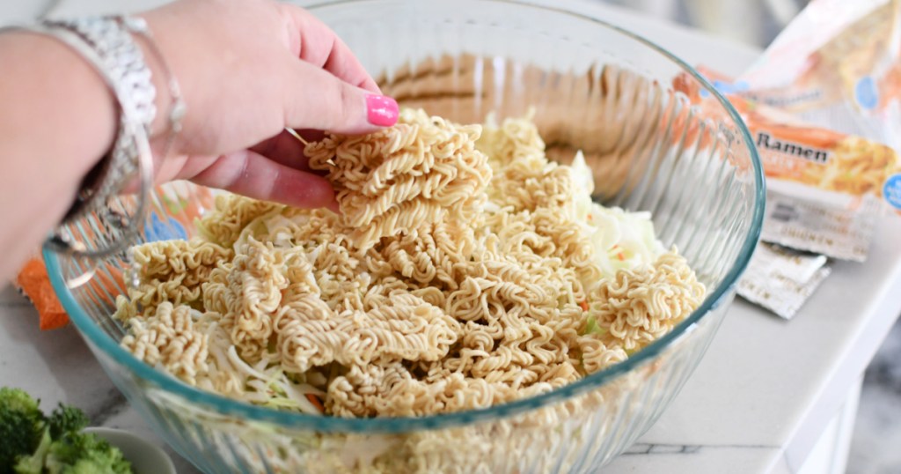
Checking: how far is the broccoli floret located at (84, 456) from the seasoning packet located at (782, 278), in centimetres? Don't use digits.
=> Thirty-three centimetres.
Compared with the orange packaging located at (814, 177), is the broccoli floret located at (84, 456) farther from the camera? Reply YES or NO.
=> NO.
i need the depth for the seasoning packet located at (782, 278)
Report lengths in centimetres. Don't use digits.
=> Fifty-nine centimetres.
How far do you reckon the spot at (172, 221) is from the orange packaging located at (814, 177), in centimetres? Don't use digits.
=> Thirty-one centimetres.
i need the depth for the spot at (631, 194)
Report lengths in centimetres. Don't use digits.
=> Sixty-one centimetres.
